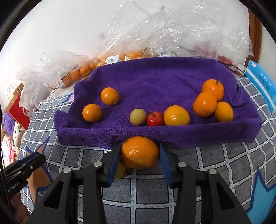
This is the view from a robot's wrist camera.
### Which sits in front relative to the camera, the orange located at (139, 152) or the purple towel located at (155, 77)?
the orange

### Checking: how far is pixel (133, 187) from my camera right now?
10.6 centimetres

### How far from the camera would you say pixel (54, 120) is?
14.0 centimetres

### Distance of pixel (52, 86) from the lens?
29.0 centimetres

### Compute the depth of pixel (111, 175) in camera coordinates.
7.0 centimetres

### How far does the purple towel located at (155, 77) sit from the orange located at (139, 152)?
18.5 centimetres

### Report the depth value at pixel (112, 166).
7.7 centimetres

